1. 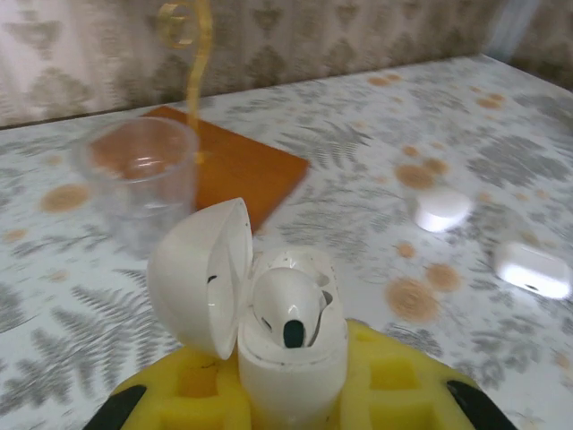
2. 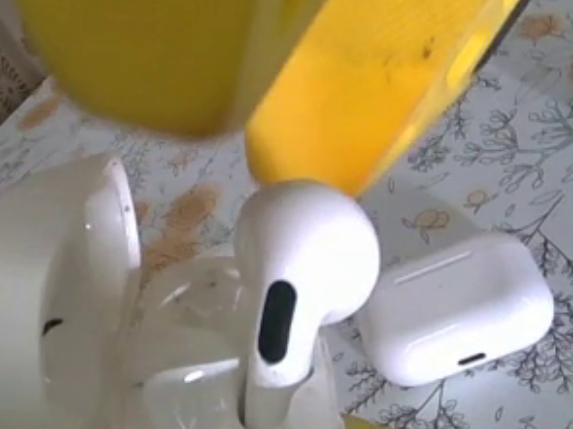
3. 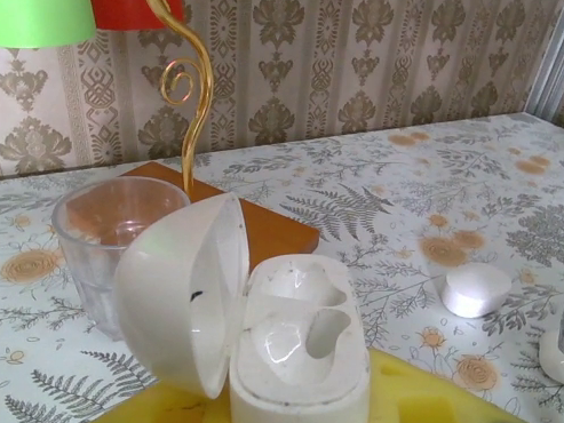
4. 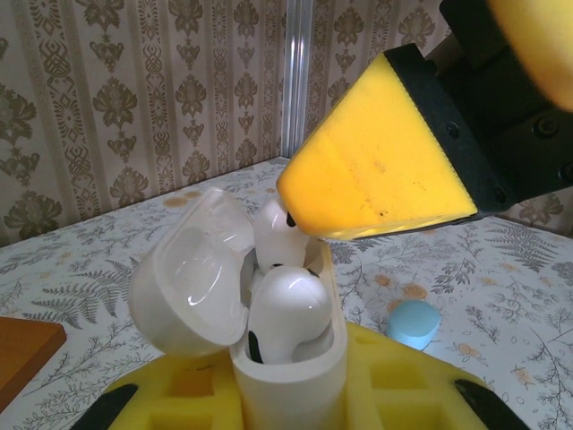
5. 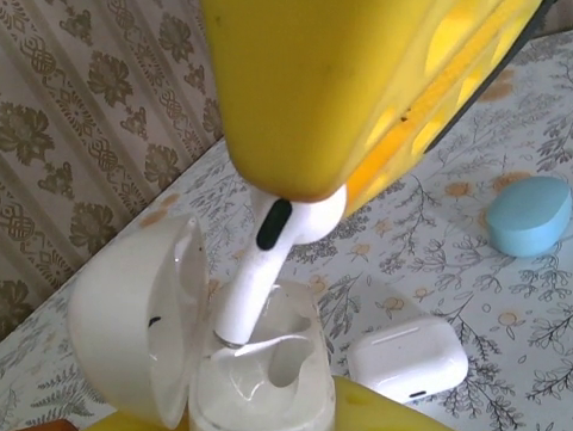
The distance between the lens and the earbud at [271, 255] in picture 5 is 6.5 centimetres.
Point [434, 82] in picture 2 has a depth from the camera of 9.9 centimetres.
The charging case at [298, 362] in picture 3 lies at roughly 6.4 centimetres from the camera.
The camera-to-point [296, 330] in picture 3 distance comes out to 6.8 centimetres.
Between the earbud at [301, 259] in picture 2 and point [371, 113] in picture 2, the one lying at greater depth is point [371, 113] in picture 2.
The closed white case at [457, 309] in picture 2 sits 23.5 centimetres from the camera.
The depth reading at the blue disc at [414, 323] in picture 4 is 32.7 centimetres.
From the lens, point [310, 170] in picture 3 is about 54.8 centimetres away.
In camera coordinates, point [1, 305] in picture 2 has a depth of 5.7 centimetres.
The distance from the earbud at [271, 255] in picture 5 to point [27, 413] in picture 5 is 38.1 centimetres.
